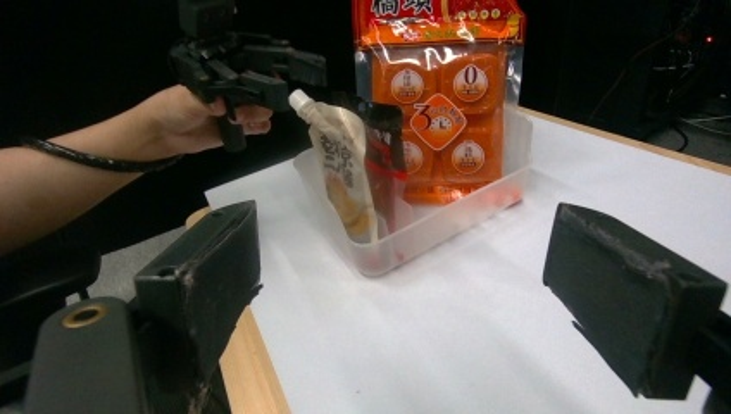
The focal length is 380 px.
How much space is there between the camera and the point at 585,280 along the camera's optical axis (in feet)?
0.245

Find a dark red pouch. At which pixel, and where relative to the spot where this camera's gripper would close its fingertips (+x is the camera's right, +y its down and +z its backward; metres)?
(385, 150), offset (0.009, -0.055, -0.213)

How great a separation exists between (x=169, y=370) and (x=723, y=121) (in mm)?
2224

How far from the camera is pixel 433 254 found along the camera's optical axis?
1.257 ft

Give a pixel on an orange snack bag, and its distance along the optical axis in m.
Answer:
[442,81], 0.407 m

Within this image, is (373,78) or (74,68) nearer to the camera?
(373,78)

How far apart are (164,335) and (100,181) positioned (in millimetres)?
441

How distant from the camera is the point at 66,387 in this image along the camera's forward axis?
4.7 cm

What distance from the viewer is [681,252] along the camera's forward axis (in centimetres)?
32.8

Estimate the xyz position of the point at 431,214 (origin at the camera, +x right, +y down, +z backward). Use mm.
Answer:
(63, 8, -354)

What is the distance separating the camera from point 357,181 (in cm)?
32.3

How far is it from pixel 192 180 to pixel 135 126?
1.096 metres

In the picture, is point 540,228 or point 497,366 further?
point 540,228

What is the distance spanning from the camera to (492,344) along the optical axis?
0.953 feet

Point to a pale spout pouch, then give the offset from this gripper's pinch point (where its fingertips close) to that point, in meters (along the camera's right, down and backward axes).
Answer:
(340, 173), offset (-0.030, -0.036, -0.224)

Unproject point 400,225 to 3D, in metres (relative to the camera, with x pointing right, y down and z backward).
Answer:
(0.035, 0.018, -0.363)

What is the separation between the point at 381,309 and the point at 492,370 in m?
0.104

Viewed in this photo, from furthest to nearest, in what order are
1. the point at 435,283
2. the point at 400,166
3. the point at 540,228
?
the point at 540,228 > the point at 435,283 > the point at 400,166

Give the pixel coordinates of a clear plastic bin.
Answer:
[449, 216]

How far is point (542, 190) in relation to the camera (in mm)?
439

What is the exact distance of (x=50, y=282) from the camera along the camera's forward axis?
0.399 metres
